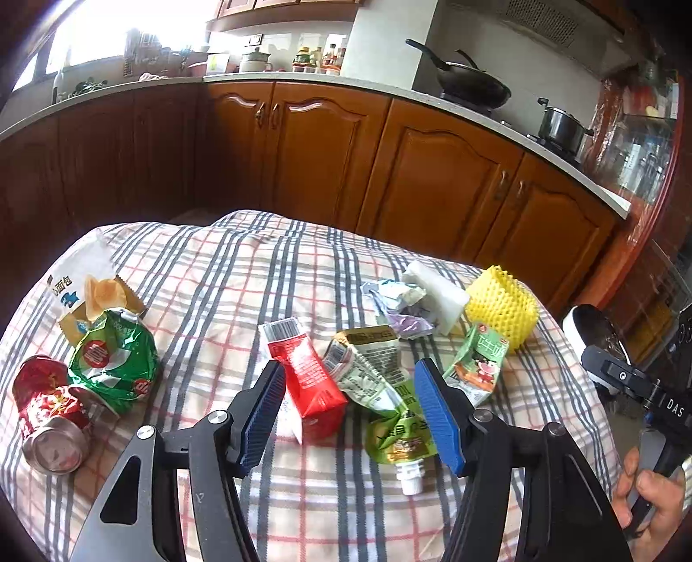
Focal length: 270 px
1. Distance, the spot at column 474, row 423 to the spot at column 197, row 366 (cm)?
21.4 centimeters.
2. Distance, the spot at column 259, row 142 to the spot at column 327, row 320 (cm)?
95.1 centimeters.
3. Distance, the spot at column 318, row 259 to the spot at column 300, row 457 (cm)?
23.2 centimeters.
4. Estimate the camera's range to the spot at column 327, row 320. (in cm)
27.3 centimeters.
